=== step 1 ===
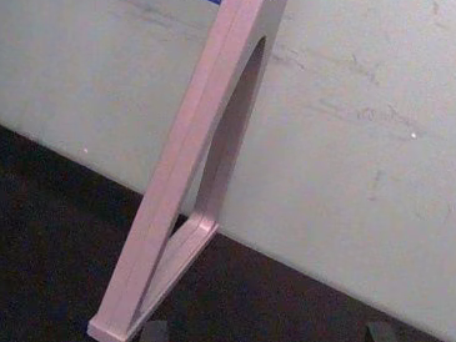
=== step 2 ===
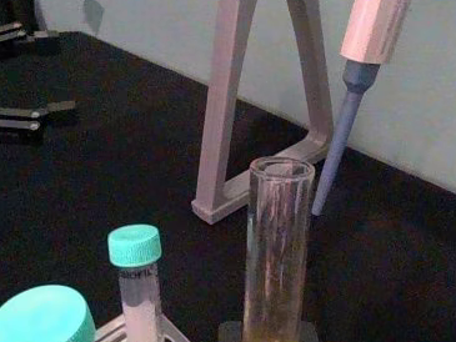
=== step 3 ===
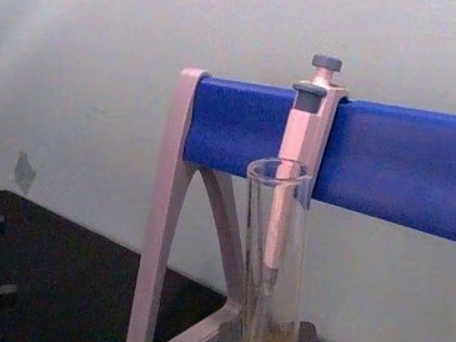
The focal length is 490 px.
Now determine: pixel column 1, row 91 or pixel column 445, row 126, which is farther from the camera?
Probably pixel column 1, row 91.
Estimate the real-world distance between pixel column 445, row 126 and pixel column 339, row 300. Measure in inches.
It comes to 10.1 inches.
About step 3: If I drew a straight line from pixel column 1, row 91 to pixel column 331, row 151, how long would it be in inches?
roughly 27.1 inches
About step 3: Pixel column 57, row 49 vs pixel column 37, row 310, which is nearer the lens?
Pixel column 37, row 310 is nearer the lens.
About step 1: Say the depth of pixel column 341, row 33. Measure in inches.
Somewhere near 14.5 inches.
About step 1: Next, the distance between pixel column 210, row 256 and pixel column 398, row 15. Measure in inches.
Estimated: 9.3 inches.
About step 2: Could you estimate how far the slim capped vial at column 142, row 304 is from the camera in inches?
8.3 inches, roughly.
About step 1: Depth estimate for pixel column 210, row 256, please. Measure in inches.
16.2 inches or so.
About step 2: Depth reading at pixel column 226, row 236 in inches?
Estimated at 15.2 inches.
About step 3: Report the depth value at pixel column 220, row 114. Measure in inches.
Roughly 14.7 inches.
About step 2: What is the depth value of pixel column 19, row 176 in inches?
Looks like 18.5 inches.
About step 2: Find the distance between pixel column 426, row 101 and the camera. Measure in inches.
Close to 16.0 inches.
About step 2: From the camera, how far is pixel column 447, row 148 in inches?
16.1 inches.
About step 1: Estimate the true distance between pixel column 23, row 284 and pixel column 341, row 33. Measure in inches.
Around 11.2 inches, point to point.
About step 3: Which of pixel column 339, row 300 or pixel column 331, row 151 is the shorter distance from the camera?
Pixel column 331, row 151 is nearer the lens.
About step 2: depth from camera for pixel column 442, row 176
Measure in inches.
Estimated at 16.7 inches.
